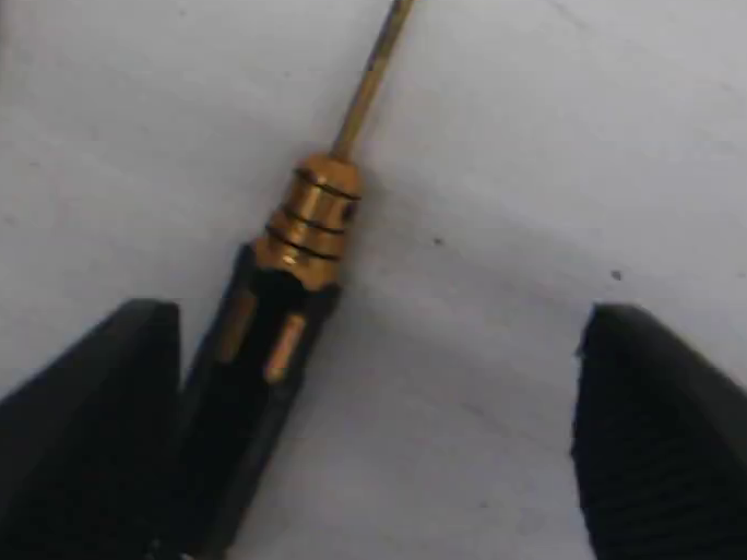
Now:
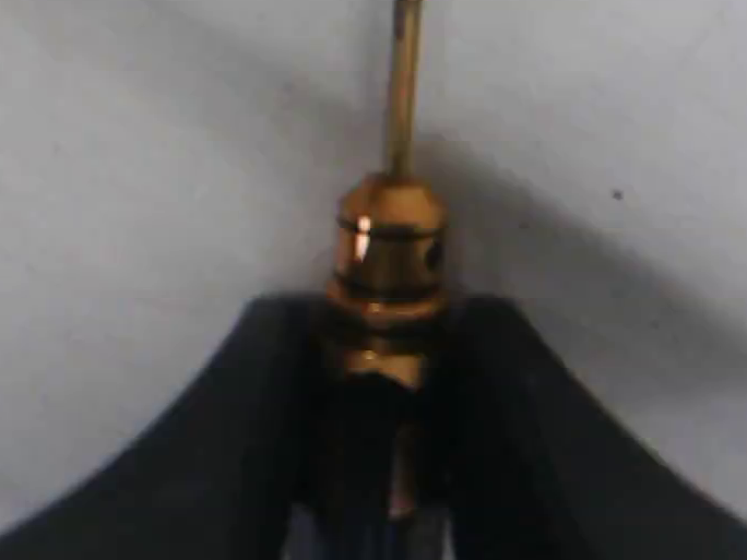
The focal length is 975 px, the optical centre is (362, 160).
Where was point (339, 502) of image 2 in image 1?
on the gripper
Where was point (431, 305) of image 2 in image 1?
on the gripper
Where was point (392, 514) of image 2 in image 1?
on the gripper
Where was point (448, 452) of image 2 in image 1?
on the gripper
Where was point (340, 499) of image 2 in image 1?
on the gripper
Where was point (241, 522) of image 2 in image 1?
on the gripper
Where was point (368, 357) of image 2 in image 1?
on the gripper
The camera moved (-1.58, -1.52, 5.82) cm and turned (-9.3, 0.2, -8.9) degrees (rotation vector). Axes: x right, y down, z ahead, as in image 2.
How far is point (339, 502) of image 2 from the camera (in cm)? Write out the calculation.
Same point in image 1: it moves with the camera, so can't triangulate
Estimated depth: about 7.2 cm
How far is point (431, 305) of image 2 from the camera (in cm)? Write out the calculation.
Same point in image 1: it moves with the camera, so can't triangulate
Estimated depth: about 10.7 cm
